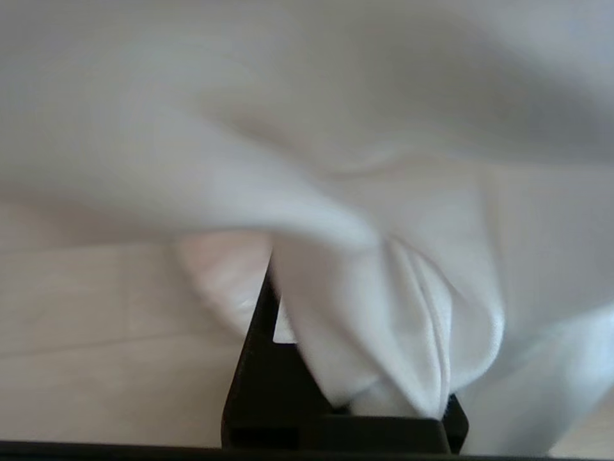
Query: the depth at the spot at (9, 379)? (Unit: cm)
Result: Roughly 66.1cm.
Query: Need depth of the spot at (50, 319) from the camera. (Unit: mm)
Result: I'd say 720mm.
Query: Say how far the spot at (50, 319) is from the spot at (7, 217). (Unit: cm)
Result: Around 22.9cm.
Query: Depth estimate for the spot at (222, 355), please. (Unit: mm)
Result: About 772mm from the camera.
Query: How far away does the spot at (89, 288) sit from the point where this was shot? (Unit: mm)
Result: It's about 764mm away.
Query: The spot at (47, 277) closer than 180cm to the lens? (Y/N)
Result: Y
